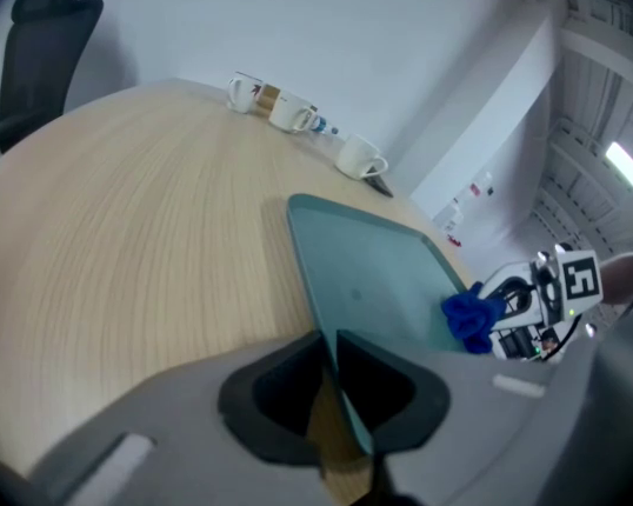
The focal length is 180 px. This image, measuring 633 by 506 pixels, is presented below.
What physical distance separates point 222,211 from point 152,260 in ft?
0.23

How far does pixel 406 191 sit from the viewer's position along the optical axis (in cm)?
100.6

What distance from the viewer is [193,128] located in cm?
20.1

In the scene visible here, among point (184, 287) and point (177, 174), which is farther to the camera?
point (177, 174)

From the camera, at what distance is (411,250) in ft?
0.92

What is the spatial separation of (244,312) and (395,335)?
135 millimetres

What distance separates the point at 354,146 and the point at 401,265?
27.8 centimetres

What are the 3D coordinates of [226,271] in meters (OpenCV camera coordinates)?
(-0.059, 0.012, 0.108)

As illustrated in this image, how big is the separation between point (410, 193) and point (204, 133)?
1.10 meters

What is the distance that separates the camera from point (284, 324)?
10.7 centimetres

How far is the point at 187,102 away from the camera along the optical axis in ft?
0.86

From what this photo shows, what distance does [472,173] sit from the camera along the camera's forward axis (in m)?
0.96

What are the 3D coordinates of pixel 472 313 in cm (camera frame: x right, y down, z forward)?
(19.2, 7.7, 17.1)

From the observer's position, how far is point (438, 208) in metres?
1.19

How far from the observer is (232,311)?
3.74 inches

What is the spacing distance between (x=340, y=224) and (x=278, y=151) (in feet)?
0.63

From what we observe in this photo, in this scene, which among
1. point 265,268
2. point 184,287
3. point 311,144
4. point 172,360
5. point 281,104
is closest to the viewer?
point 172,360

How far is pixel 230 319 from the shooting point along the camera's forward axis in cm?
9.1

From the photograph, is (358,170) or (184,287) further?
(358,170)

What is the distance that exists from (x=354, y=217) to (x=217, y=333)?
217mm

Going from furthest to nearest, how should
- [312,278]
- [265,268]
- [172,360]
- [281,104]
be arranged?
[281,104] → [312,278] → [265,268] → [172,360]

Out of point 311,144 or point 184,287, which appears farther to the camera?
point 311,144

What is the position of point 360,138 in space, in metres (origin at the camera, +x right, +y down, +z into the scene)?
(0.099, -0.256, 0.345)
